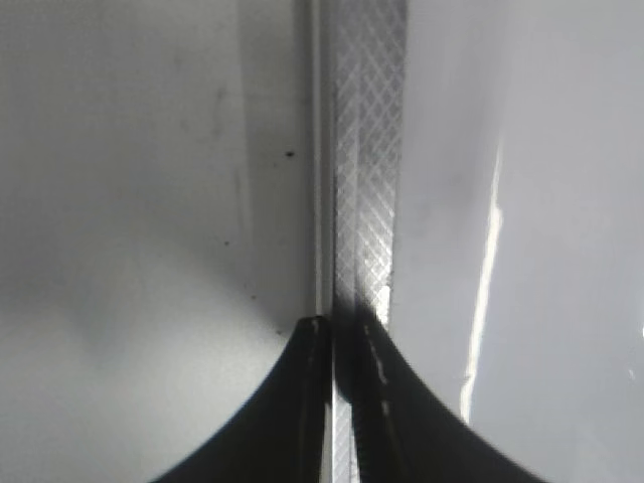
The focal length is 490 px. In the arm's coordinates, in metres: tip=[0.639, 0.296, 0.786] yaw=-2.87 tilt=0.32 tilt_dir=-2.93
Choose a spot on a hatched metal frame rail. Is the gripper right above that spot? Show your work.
Hatched metal frame rail: pixel (368, 150)
Where the gripper would land: (312, 320)
Error right in the image: about 0.010 m
Error up in the image: about 0.048 m
Image right, in the arm's axes = (cos(yaw), sin(yaw)) = (cos(-2.87), sin(-2.87)) = (-0.963, -0.268)
Image up, in the arm's axes = (-sin(yaw), cos(yaw)) = (0.268, -0.963)
Move = error right * image right + error up * image up = 0.010 * (-0.963, -0.268) + 0.048 * (0.268, -0.963) = (0.003, -0.049) m
New position = tip + move = (0.639, 0.296) + (0.003, -0.049) = (0.642, 0.247) m
Distance to move = sqrt(0.003^2 + (-0.049)^2) = 0.049 m
Lined up (within 0.02 m)? 0.049 >= 0.02, so no
